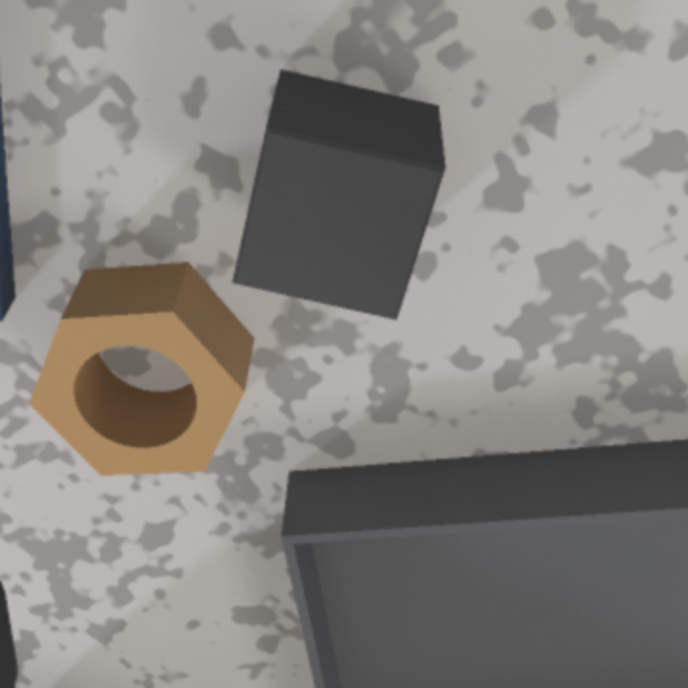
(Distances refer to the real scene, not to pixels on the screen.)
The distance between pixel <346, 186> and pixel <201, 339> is 0.040 metres.
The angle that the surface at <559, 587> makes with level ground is 0 degrees.
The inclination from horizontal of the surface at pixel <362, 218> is 0 degrees.
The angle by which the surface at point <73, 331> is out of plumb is 90 degrees.
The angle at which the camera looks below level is 58 degrees.
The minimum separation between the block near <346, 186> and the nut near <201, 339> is 0.014 metres.
